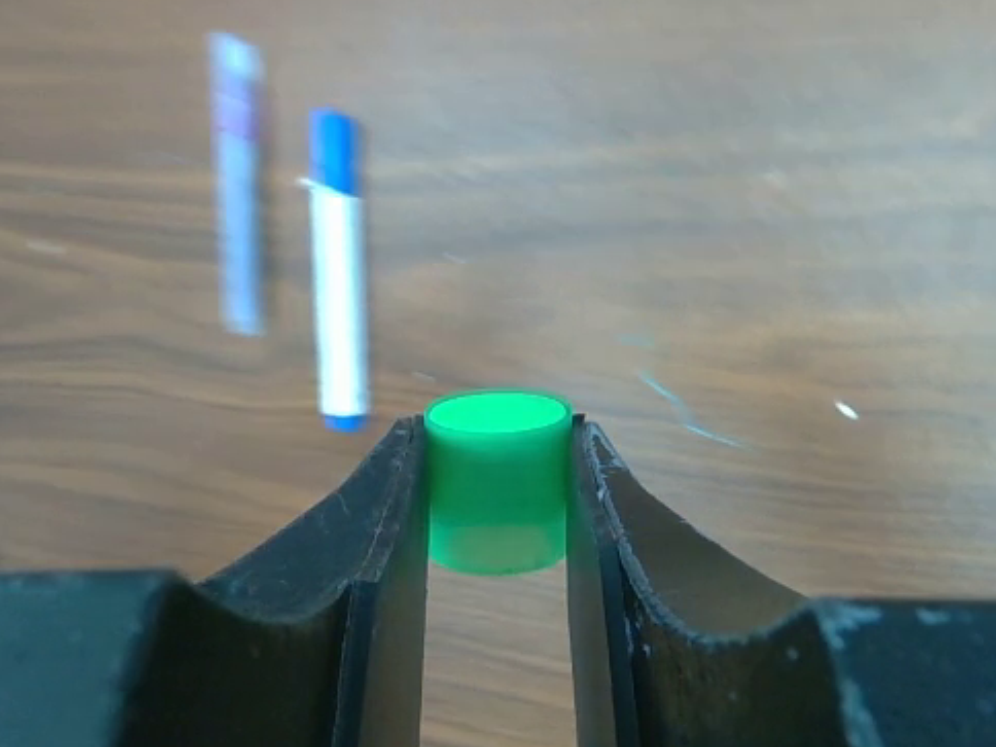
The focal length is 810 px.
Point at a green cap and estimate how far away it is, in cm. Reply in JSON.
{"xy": [496, 443], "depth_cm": 13.3}
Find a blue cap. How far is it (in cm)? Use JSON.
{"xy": [332, 128], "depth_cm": 31.0}
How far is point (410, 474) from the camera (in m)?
0.112
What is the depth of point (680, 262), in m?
0.277
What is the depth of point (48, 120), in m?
0.371
